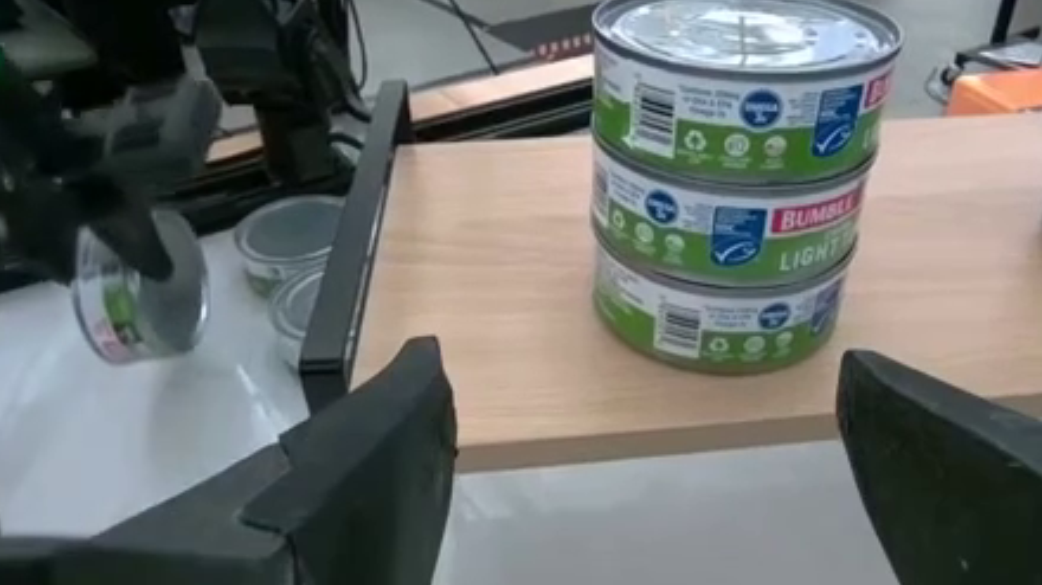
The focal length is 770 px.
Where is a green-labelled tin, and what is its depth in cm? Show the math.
Pixel: (744, 67)
Opposite edges: (595, 82), (889, 82)
Span in pixels = 889 - 595 = 294 px
Physical span ≈ 7.7 cm
Distance from the camera = focal length * physical span / span in pixels = 770 * 7.7 / 294 = 20.2 cm
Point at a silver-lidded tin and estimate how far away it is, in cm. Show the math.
Pixel: (138, 313)
Opposite edges: (75, 300), (207, 273)
Span in pixels = sqrt((207 - 75)^2 + (300 - 273)^2) = 135 px
Physical span ≈ 7.2 cm
Distance from the camera = focal length * physical span / span in pixels = 770 * 7.2 / 135 = 41.1 cm
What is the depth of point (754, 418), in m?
0.223
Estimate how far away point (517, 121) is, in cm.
73.2
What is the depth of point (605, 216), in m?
0.233
